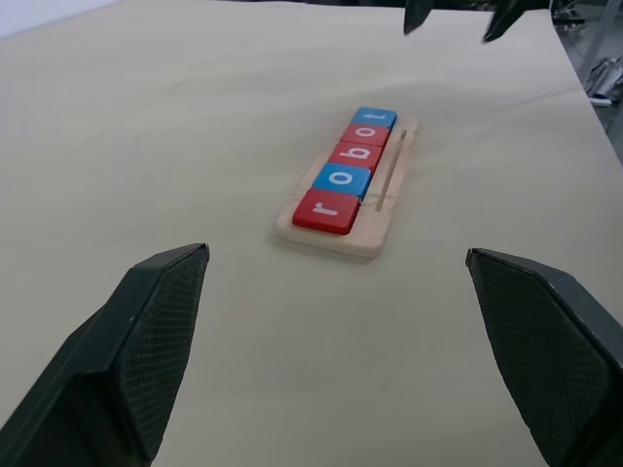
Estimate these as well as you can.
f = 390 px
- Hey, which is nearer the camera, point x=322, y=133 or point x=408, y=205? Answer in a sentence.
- The closer one is point x=408, y=205.
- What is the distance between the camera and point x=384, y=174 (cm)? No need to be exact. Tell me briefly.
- About 27 centimetres.
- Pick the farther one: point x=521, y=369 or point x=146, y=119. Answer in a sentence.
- Point x=146, y=119 is further.
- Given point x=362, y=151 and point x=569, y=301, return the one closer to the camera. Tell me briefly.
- Looks like point x=569, y=301.
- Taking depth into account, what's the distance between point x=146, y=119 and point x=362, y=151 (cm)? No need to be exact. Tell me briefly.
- Roughly 21 centimetres.
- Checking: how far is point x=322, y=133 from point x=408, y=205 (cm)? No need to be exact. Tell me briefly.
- Straight line: 11 centimetres.
